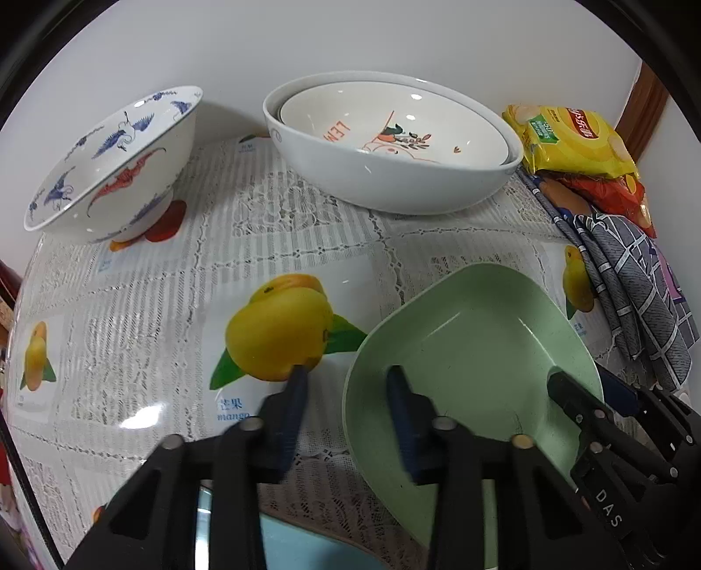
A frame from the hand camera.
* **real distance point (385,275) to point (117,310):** 0.185 meters
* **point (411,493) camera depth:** 0.101 meters
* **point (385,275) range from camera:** 0.157 meters
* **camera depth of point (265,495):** 0.102 meters
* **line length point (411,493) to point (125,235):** 0.257 meters
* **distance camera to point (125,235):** 0.155 meters
